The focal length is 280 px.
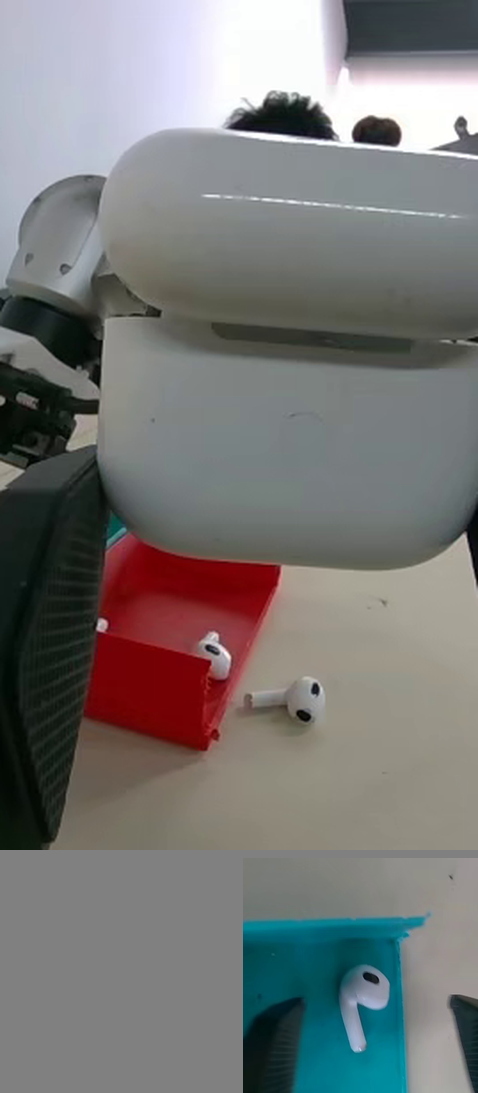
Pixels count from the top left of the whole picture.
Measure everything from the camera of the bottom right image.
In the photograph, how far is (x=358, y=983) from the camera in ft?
0.353

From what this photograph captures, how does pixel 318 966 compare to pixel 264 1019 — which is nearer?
pixel 264 1019

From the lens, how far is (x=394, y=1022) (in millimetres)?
130

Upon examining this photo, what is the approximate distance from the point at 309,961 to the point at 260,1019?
43 millimetres

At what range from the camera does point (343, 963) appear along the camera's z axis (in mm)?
120

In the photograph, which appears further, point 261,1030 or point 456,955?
point 456,955

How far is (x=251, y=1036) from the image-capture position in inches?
2.72

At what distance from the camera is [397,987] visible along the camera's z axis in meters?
0.131

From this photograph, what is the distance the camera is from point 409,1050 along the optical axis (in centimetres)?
13.3

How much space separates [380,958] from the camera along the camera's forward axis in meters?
0.127

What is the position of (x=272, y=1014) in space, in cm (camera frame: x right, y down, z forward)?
(-2.5, 1.1, 7.9)

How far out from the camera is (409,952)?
0.135 metres

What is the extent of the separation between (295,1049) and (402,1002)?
6.1 cm

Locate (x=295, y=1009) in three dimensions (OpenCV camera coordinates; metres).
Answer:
(-0.020, 0.010, 0.087)

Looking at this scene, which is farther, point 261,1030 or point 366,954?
point 366,954
